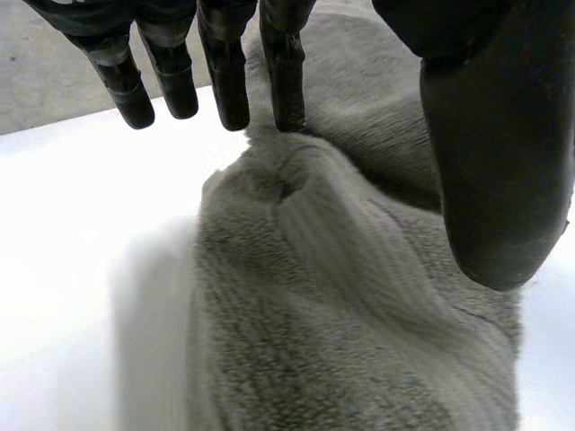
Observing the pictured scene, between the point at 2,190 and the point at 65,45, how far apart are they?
11.06 inches

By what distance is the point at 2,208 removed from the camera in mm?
365

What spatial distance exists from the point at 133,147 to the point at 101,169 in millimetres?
58

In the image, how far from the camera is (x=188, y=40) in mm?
623

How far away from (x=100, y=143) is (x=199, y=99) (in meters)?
0.19

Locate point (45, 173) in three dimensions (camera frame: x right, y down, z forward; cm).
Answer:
(-29.4, -5.4, 42.3)

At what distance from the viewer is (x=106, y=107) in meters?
0.61

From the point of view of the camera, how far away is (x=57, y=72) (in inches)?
21.75

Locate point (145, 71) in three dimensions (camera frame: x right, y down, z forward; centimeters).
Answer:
(-25.0, -25.7, 61.0)

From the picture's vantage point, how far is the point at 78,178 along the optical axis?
1.331 feet

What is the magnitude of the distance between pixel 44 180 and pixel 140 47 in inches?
12.20

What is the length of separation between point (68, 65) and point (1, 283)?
0.43 meters

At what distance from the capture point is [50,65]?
54.5 cm

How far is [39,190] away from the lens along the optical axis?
1.275 ft

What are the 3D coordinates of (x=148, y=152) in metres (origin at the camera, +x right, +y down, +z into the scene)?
(-0.177, -0.084, 0.445)

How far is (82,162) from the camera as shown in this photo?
0.44 metres

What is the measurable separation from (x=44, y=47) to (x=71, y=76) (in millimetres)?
50

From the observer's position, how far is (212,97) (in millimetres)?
602
